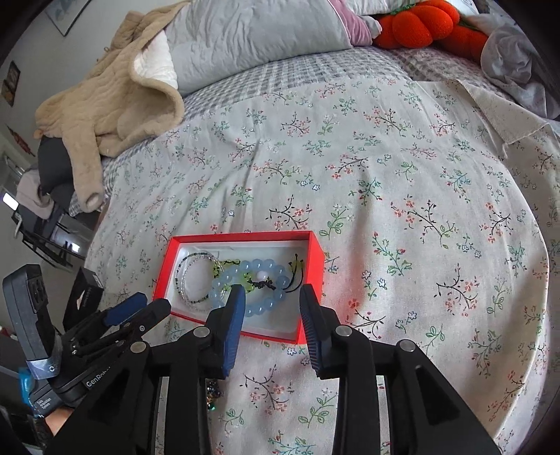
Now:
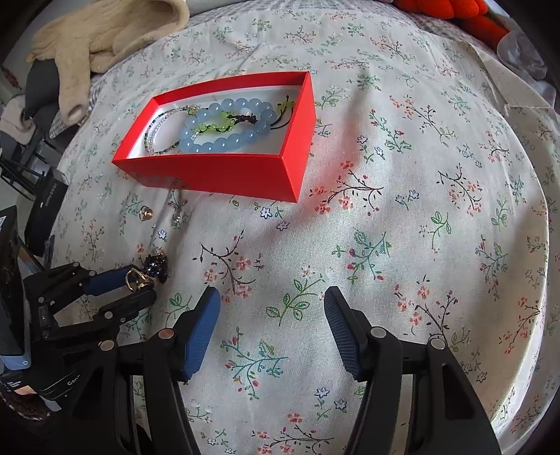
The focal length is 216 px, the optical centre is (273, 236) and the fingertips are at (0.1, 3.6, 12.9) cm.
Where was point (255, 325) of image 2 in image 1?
[291, 428]
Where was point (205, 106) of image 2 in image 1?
[223, 255]
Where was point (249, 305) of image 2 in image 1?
[286, 416]
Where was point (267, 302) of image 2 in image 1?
[298, 414]
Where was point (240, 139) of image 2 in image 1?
[262, 308]
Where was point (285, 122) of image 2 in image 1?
[297, 284]
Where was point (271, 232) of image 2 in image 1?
[297, 367]
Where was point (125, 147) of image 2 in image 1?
[160, 287]
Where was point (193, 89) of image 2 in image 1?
[209, 235]
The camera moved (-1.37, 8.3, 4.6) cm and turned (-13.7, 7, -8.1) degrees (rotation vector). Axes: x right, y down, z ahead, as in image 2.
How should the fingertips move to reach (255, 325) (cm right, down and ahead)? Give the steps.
Same point in image 1: (291, 428)
Lens distortion: too large to triangulate
Depth by eye ~ 13.7 cm
Right of the camera ~ -1.3 cm
Down from the camera ~ 6.0 cm
From the fingertips = (right, down, depth) - fingertips = (-1.3, 6.0, 13.7) - (0.1, 3.6, 12.9) = (-1.4, 2.4, 0.8) cm
Would the fingertips close on that exact spot? no
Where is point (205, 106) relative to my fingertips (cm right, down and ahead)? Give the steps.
Same point in image 1: (223, 255)
Lens distortion: too large to triangulate
Depth by eye ~ 17.2 cm
Right of the camera ~ -6.6 cm
Down from the camera ~ -12.6 cm
From the fingertips = (right, down, depth) - fingertips = (-6.6, -12.6, 17.2) - (0.1, 3.6, 12.9) = (-6.7, -16.2, 4.3) cm
Would the fingertips close on that exact spot? no
